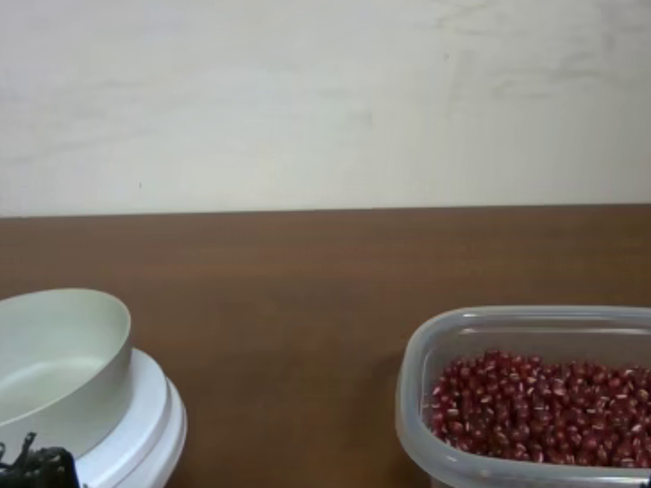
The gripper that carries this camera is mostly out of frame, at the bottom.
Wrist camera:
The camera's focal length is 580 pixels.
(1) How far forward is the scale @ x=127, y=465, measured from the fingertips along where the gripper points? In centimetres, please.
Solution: 15cm
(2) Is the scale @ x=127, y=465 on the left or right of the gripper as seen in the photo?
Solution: left
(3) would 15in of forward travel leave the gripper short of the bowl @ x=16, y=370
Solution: no
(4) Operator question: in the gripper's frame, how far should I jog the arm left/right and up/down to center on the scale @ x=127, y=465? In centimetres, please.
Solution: left 12cm, then down 14cm
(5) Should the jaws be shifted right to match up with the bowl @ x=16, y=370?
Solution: no
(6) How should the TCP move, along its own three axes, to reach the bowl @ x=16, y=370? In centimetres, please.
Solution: left 21cm, then down 12cm, then forward 21cm
